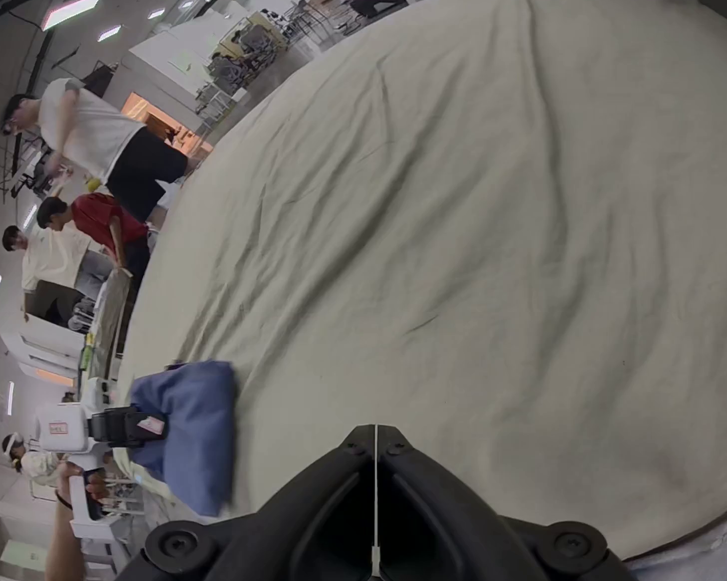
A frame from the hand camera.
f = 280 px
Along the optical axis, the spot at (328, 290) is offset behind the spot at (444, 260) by 5.3 cm.
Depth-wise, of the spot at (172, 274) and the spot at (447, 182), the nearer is the spot at (447, 182).
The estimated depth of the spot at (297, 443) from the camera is 20.2 cm.
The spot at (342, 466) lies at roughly 7.4 cm from the camera.
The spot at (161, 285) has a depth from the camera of 62.7 cm.
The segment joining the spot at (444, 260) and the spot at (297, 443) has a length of 18.0 cm.
